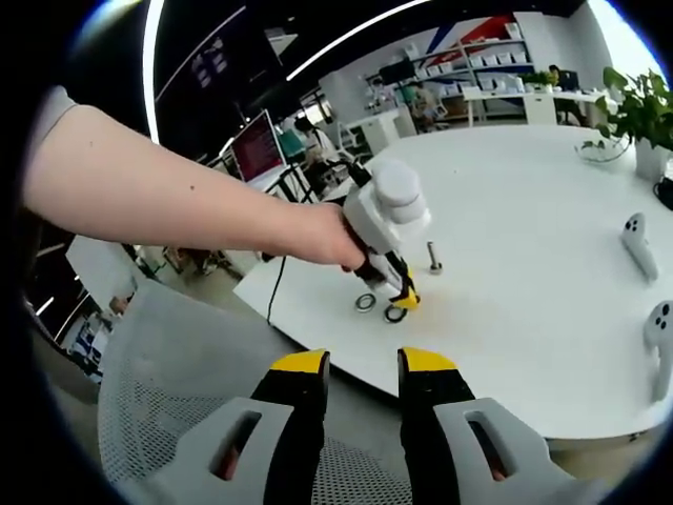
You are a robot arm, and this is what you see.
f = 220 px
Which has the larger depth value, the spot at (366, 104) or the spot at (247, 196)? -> the spot at (366, 104)
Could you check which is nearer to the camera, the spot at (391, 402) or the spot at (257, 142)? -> the spot at (391, 402)
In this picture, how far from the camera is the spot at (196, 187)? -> roughly 5.5 inches
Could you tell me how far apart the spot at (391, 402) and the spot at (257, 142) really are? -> roughly 36.5 inches
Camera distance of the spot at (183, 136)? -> roughly 122.7 inches
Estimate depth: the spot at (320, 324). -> roughly 14.3 inches
